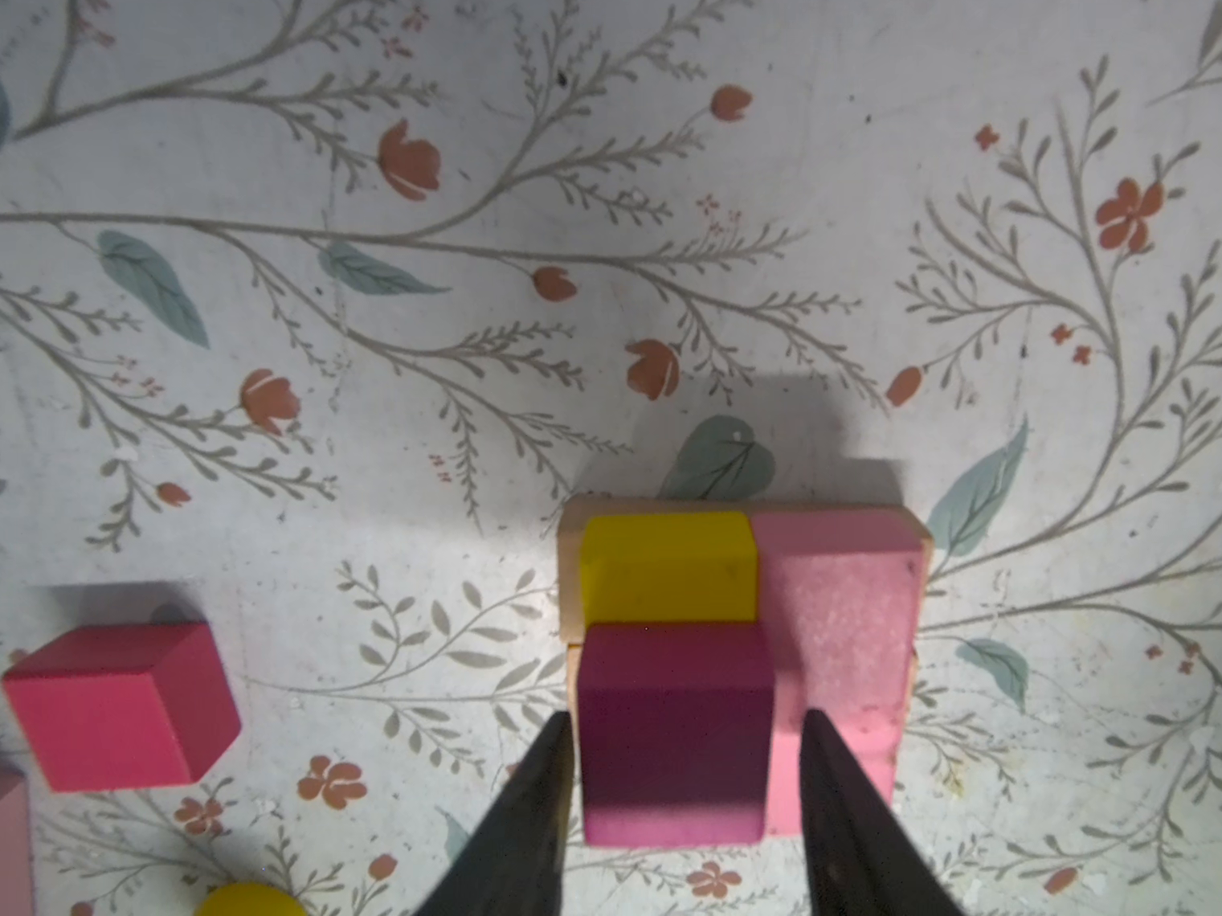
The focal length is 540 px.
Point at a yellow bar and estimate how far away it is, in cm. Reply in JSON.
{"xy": [665, 568], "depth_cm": 9.1}
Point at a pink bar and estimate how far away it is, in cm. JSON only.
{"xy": [841, 603], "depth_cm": 9.5}
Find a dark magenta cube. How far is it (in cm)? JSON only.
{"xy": [676, 729], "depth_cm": 8.3}
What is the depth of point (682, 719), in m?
0.083
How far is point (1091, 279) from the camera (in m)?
0.109
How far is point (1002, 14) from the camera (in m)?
0.095
